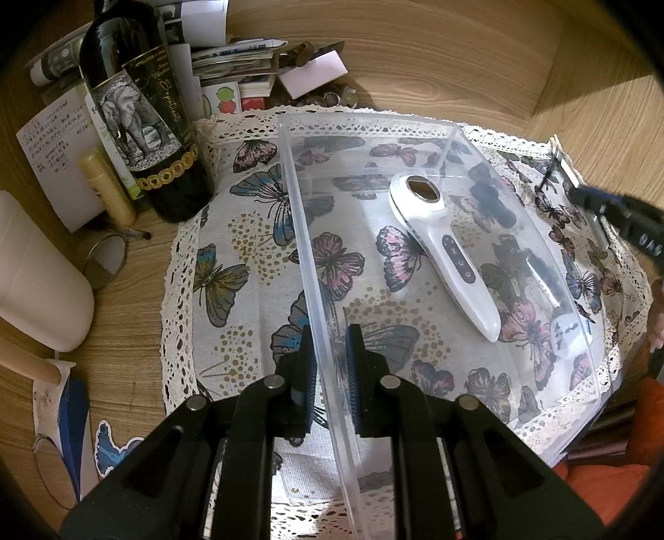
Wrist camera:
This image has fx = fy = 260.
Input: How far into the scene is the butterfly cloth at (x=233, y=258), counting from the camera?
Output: 18.8 centimetres
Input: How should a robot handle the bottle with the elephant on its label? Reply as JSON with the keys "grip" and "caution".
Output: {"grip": "close firmly but gently around the body and keep it upright", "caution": "it may be glass, so avoid knocking or dropping it"}
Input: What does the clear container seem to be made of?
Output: Transparent plastic
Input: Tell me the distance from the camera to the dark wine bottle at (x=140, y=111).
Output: 11.4 centimetres
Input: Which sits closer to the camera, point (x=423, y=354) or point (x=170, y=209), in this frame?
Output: point (x=423, y=354)
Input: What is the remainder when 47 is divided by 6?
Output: It is 5
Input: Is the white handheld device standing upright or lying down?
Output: The white handheld device is lying down.
